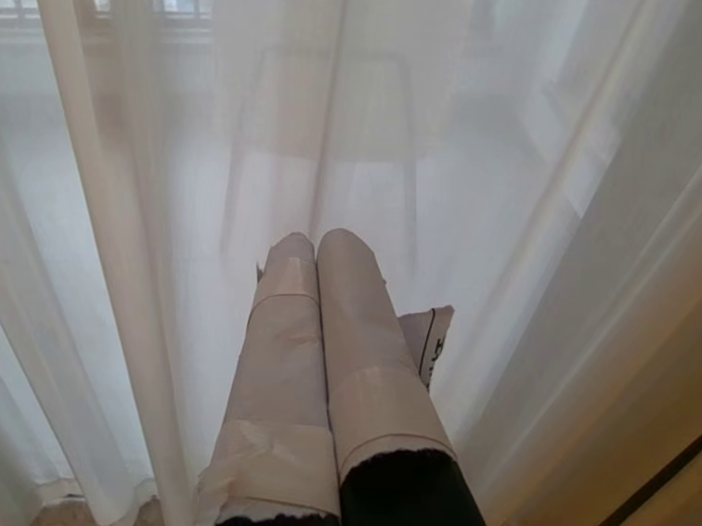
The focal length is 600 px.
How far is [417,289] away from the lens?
2.322ft

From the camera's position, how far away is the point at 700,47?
522 millimetres

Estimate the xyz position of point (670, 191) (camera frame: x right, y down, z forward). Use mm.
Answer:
(295, -66, 604)

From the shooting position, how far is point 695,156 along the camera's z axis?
578mm

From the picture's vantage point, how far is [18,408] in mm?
770

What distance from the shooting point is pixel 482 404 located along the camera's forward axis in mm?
875

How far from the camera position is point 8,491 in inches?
33.44

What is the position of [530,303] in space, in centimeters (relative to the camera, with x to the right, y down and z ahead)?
(21.0, 5.0, 74.6)

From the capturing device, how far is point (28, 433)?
0.815 m

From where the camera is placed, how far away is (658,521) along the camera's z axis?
0.810 m

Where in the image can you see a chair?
(338,66)
